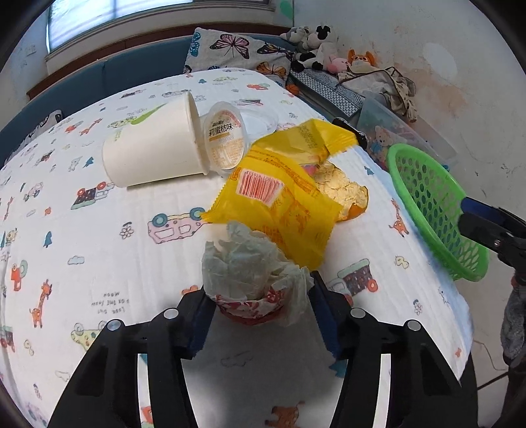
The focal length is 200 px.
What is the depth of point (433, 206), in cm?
32.7
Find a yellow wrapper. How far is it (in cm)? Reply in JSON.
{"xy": [269, 194], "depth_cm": 13.4}
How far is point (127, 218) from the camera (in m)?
0.143
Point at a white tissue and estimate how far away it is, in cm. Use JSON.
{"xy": [240, 274], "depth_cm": 9.3}
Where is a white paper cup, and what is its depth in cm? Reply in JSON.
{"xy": [161, 145], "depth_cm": 12.4}
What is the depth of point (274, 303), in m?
0.092
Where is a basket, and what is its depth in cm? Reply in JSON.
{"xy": [431, 197], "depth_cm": 32.3}
